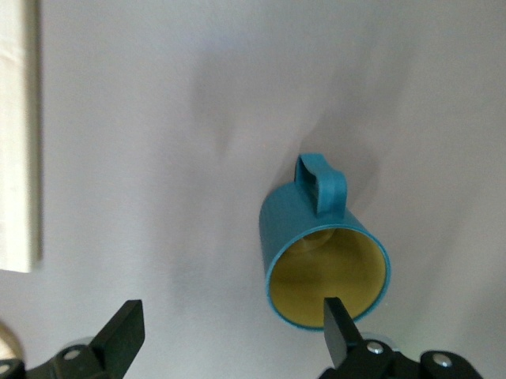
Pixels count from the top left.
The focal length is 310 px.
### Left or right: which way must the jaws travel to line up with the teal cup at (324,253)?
Right

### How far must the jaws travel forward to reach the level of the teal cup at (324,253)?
98 millimeters

